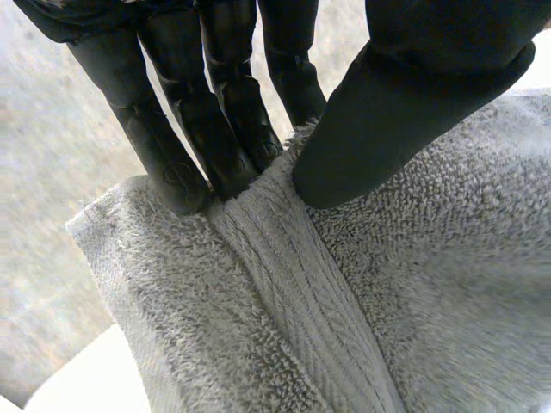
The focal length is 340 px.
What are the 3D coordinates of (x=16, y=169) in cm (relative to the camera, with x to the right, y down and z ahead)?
(-44.1, -6.9, 56.9)

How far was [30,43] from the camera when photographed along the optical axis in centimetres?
55.6

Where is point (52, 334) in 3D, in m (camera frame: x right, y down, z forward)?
(-0.417, 0.233, 0.625)

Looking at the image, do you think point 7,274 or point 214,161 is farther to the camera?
point 7,274

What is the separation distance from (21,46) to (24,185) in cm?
22.8

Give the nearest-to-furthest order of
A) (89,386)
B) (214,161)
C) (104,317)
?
(214,161) < (89,386) < (104,317)

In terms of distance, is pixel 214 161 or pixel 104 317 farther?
pixel 104 317

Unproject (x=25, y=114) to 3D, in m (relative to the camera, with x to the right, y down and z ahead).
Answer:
(-0.424, -0.160, 0.565)

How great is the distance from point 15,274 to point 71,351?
7.14 inches

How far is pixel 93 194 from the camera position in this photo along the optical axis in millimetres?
627

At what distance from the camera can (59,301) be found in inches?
24.52

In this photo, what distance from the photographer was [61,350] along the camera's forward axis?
0.634 metres

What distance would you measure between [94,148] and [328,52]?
56.7 centimetres

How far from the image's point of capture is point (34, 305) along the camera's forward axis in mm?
606

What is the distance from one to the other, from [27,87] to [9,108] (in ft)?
0.154

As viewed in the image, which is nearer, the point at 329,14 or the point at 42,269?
the point at 42,269

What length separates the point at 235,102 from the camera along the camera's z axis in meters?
0.136

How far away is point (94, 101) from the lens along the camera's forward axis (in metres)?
0.608

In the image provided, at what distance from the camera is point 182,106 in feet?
0.414

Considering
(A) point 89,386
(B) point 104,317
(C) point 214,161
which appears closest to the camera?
(C) point 214,161

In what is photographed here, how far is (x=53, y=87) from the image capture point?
0.578 m

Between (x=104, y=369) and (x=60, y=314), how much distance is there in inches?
6.18

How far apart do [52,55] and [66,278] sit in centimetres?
39.5
